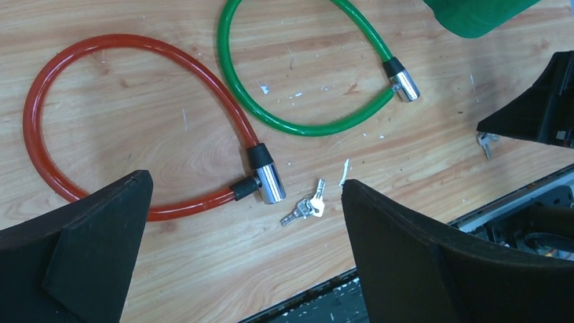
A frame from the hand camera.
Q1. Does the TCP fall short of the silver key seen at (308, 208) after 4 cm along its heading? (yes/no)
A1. Yes

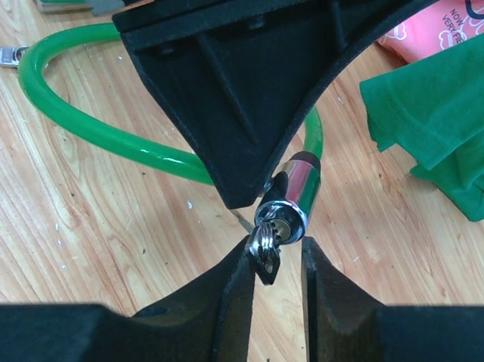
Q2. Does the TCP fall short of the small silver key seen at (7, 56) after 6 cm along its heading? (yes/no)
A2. Yes

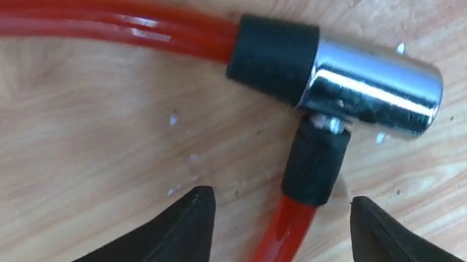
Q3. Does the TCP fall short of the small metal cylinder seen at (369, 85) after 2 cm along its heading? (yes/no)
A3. No

